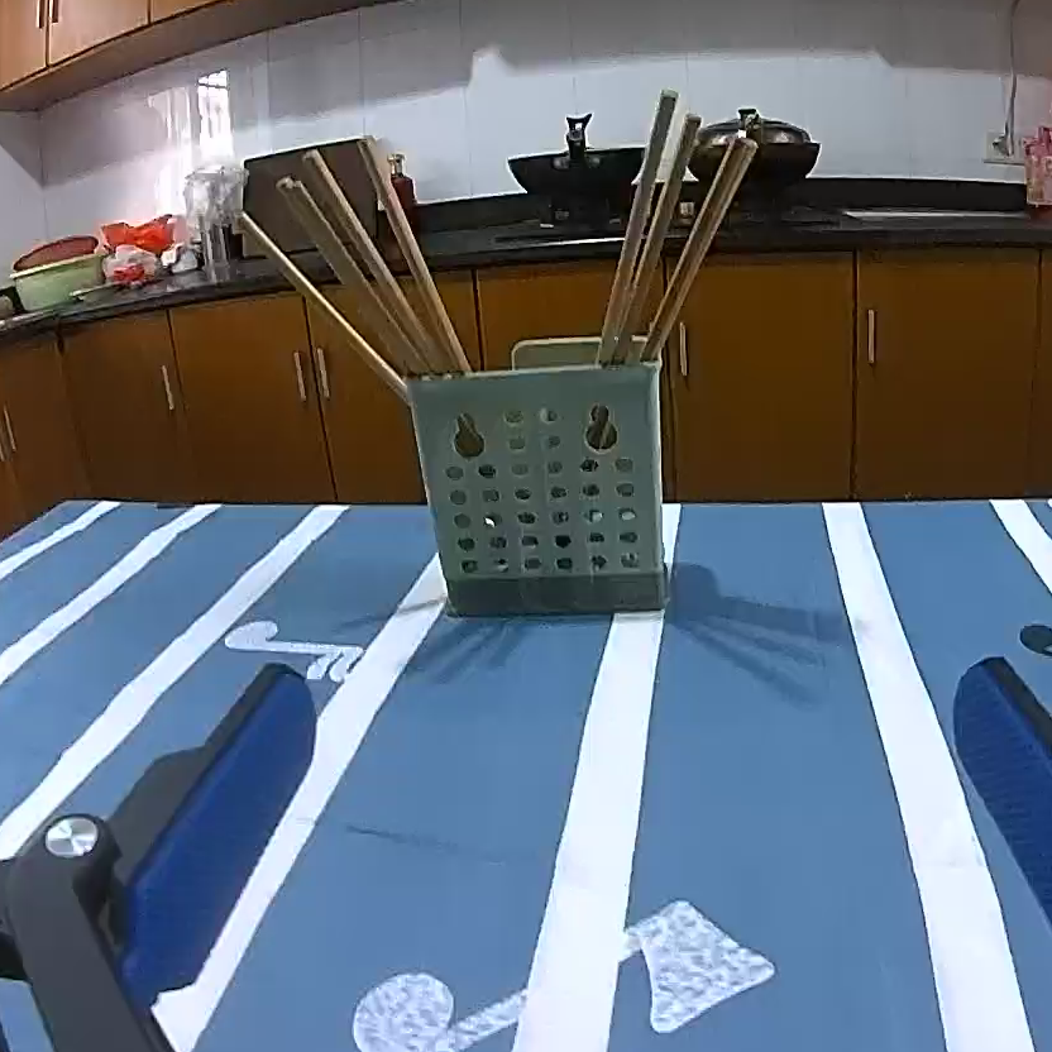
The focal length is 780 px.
[INFO] the grey-green perforated utensil holder at (545,450) span across: 12.6 centimeters
[INFO] the grey-green perforated utensil holder at (545,450) depth estimate: 40.0 centimeters
